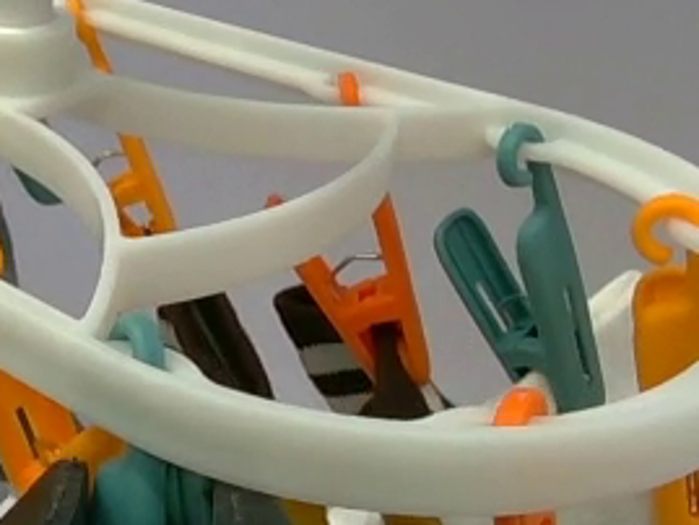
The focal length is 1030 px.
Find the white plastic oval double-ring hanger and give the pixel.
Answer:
(393,461)

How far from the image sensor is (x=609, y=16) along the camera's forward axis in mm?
431

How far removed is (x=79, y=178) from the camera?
182 millimetres

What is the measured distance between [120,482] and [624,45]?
351mm

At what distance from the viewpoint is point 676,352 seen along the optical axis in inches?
7.69

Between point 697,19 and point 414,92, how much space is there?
0.232 metres

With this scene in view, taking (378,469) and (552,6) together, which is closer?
(378,469)

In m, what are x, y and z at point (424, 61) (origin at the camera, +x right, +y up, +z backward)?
(0.032, 0.089, -0.479)

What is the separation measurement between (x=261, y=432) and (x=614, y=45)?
349 mm

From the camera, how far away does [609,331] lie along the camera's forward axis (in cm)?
21.3

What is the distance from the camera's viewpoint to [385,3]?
47.5 cm

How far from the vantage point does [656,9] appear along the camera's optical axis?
0.422 m

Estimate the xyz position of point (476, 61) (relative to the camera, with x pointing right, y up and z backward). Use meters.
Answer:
(0.053, 0.087, -0.469)

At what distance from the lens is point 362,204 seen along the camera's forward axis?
0.195 metres

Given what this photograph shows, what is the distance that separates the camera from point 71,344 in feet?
0.421

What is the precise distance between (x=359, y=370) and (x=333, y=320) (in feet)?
0.048

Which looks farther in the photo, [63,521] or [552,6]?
[552,6]
